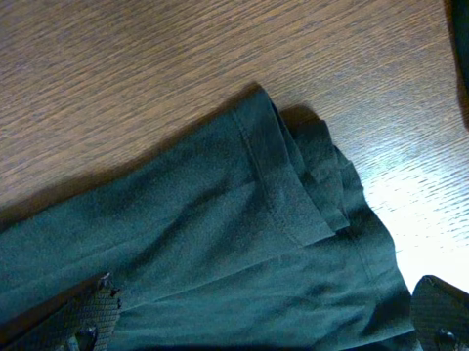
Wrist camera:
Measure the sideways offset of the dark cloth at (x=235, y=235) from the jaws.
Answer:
Left: 0.7 inches
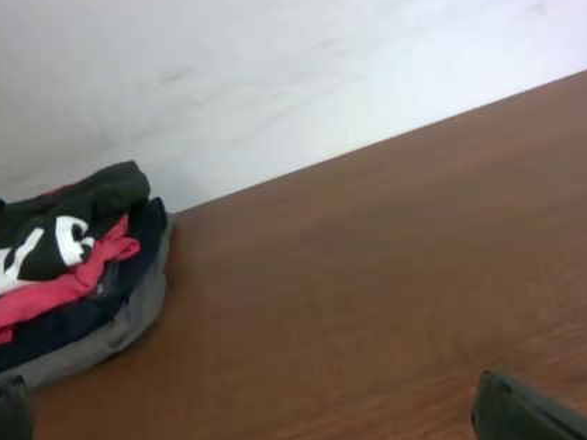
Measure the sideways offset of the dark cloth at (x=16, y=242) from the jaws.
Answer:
Left: 8.5 inches
